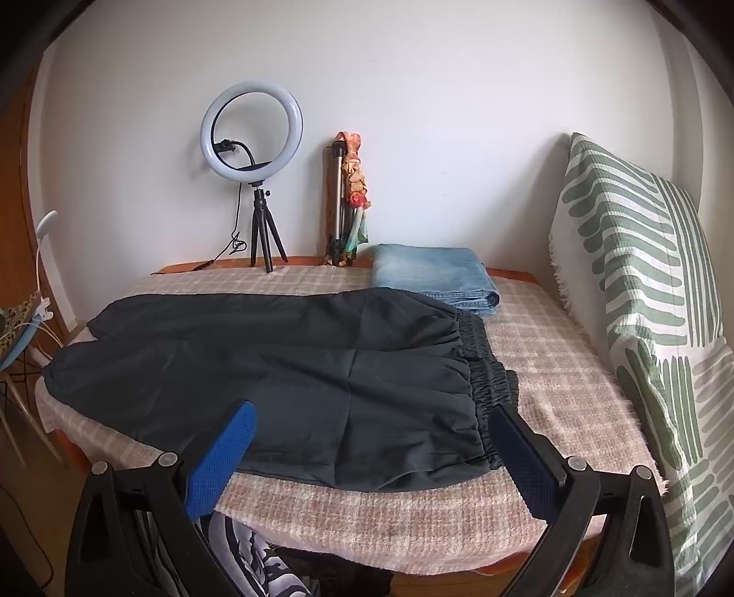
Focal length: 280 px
- Which of these is closer to the viewer: the folded tripod near (340, 202) or the point at (302, 246)?
- The folded tripod near (340, 202)
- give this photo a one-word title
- laundry
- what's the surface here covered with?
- it's covered with a pale pinkish checked cloth with a fringed edge.
- what is distance between the folded tripod near (340, 202) and the pale checked cloth near (551, 368)
Round it. Spell it out.
- Twenty-one inches
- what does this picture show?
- a gripper reaching toward dark pants laid flat on a covered table, with folded denim, a ring light on a tripod and a green and white patterned fabric around them.
- State how much farther from the camera the point at (189, 196) is than the point at (560, 251). Round it. Spell it out.
- Five inches
- What's the camera's distance to the pale checked cloth near (551, 368)? Round it. Spell it out.
- Fifteen inches
